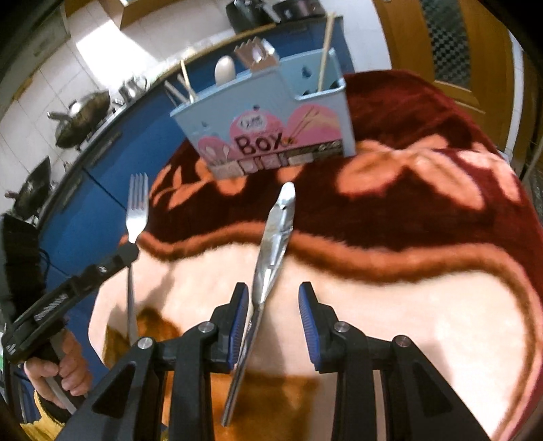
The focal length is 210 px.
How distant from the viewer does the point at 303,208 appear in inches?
6.93

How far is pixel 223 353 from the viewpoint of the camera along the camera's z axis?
0.067 meters

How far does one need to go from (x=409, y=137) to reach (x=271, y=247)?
21.2cm

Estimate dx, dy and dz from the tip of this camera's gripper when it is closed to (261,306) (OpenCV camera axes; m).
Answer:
(-0.009, 0.013, 0.010)

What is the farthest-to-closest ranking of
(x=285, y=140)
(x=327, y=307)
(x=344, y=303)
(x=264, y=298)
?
1. (x=285, y=140)
2. (x=264, y=298)
3. (x=344, y=303)
4. (x=327, y=307)

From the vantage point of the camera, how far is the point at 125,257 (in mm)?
145

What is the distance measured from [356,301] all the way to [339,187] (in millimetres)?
101

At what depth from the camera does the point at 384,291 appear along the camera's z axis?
0.112 m

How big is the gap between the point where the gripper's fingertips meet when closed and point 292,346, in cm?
3.7

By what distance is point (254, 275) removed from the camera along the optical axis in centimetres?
15.2

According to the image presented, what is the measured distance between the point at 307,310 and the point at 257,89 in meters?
0.179

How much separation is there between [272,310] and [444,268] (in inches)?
4.79

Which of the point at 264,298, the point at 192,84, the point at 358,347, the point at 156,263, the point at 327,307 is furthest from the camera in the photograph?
the point at 192,84

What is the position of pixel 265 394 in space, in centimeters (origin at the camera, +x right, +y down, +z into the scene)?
(-0.4, 10.2, 10.5)

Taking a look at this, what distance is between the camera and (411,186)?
142 mm

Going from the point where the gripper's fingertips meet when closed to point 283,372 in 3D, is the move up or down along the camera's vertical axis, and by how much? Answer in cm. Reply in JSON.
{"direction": "down", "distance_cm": 4.9}

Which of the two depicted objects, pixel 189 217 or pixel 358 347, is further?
pixel 189 217

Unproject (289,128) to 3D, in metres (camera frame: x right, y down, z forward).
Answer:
(0.017, -0.104, 0.184)

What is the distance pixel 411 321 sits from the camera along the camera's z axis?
3.74 inches

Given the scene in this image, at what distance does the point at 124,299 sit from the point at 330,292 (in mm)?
253

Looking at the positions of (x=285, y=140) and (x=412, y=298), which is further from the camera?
(x=285, y=140)

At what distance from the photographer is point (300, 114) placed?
6.65 inches

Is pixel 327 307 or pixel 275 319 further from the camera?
pixel 275 319

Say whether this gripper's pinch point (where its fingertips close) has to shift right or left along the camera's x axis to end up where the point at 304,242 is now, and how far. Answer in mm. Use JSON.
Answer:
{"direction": "right", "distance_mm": 24}

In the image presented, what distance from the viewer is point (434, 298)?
0.311ft

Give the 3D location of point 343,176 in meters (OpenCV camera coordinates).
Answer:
(0.066, -0.055, 0.178)

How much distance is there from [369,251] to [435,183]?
9.1 centimetres
